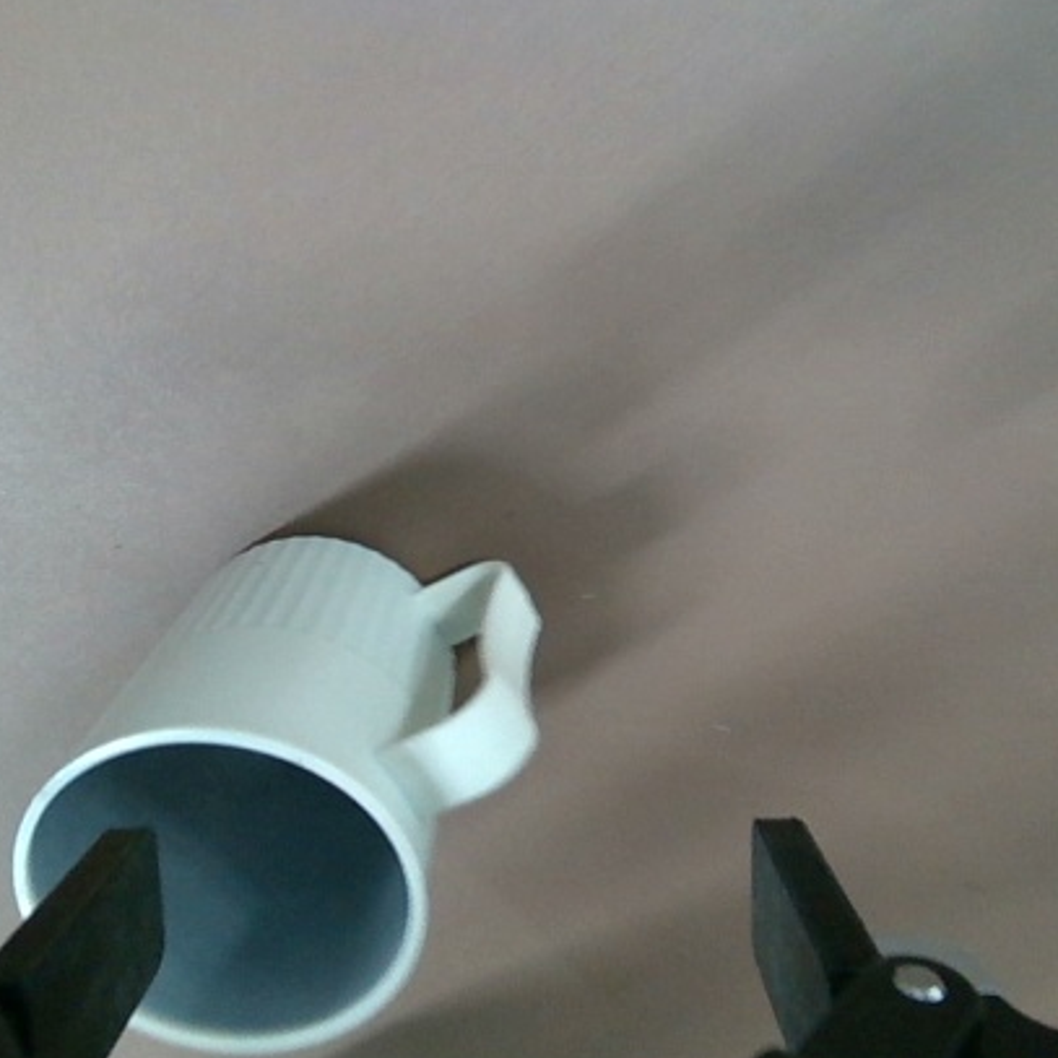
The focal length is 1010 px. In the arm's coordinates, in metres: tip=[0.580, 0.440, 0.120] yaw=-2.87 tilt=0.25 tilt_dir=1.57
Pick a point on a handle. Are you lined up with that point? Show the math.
Handle: at (479, 747)
Spot straight below the gripper: (486, 696)
Error right in the image ~ 0.000 m
Error up in the image ~ -0.009 m
Image right, in the arm's axes = (cos(yaw), sin(yaw)) = (cos(-2.87), sin(-2.87)) = (-0.963, -0.268)
Image up, in the arm's axes = (-sin(yaw), cos(yaw)) = (0.268, -0.963)
Move = error right * image right + error up * image up = 0.000 * (-0.963, -0.268) + (-0.009) * (0.268, -0.963) = (-0.002, 0.009) m
New position = tip + move = (0.580, 0.440) + (-0.002, 0.009) = (0.578, 0.449) m
Distance to move = sqrt((-0.002)**2 + 0.009**2) = 0.009 m
Lined up (within 0.02 m)? 0.009 < 0.02, so yes
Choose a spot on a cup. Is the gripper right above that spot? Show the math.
Cup: at (289, 742)
Spot straight below the gripper: (486, 696)
Error right in the image ~ -0.033 m
Error up in the image ~ 0.005 m, after correcting for the viewing angle (in raw pixels, the point is below the landing spot)
Image right, in the arm's axes = (cos(yaw), sin(yaw)) = (cos(-2.87), sin(-2.87)) = (-0.963, -0.268)
Image up, in the arm's axes = (-sin(yaw), cos(yaw)) = (0.268, -0.963)
Move = error right * image right + error up * image up = -0.033 * (-0.963, -0.268) + 0.005 * (0.268, -0.963) = (0.033, 0.004) m
New position = tip + move = (0.580, 0.440) + (0.033, 0.004) = (0.613, 0.444) m
Distance to move = sqrt(0.033**2 + 0.004**2) = 0.033 m
Lined up (within 0.02 m)? 0.033 >= 0.02, so no
